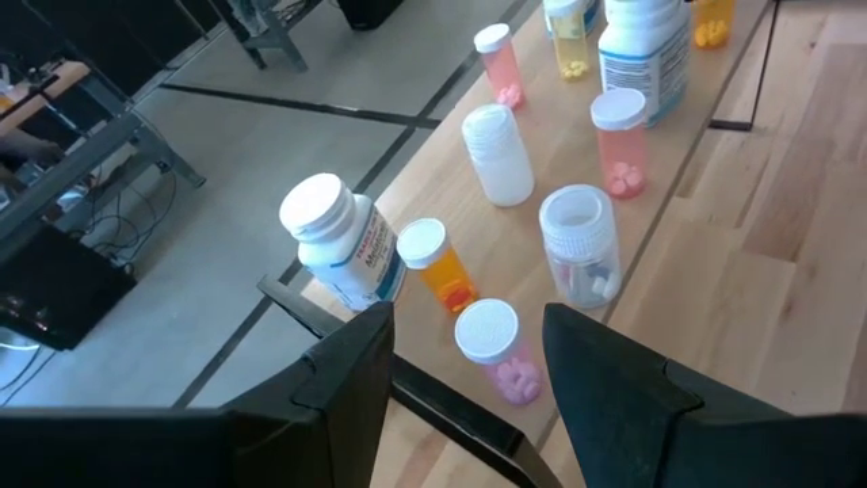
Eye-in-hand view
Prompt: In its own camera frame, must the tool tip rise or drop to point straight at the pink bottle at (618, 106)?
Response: Up.

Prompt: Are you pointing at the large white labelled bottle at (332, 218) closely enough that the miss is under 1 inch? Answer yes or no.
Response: No.

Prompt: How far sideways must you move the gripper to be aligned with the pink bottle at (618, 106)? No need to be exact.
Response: 3 inches to the right.

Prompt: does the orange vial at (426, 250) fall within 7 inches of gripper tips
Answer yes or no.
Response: Yes.

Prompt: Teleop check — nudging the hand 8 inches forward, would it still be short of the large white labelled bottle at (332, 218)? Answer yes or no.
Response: No.

